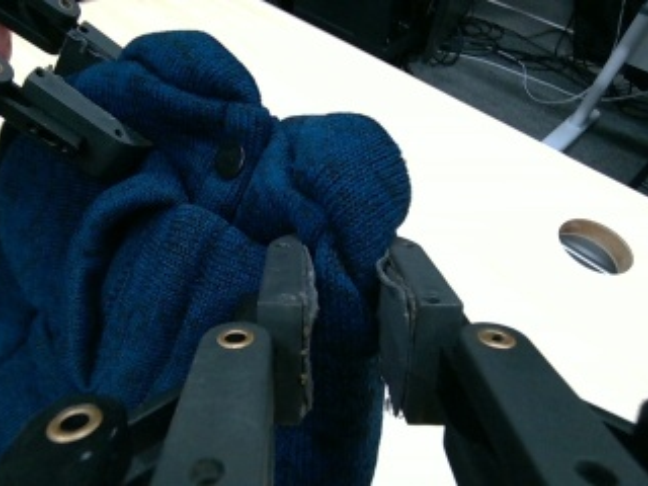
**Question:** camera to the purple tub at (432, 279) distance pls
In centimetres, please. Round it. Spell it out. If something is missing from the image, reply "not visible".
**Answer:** not visible

**Question:** Point (511, 110) is it farther from camera than the knit at (179, 233)? If something is missing from the image, reply "not visible".
**Answer:** Yes

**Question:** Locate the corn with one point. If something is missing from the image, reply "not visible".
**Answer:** not visible

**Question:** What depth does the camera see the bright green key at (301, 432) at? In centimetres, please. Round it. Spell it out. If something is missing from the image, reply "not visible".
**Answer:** not visible

**Question:** Looking at this photo, is point (349, 312) or point (568, 371) farther from where the picture was taken?
**Answer:** Point (568, 371)

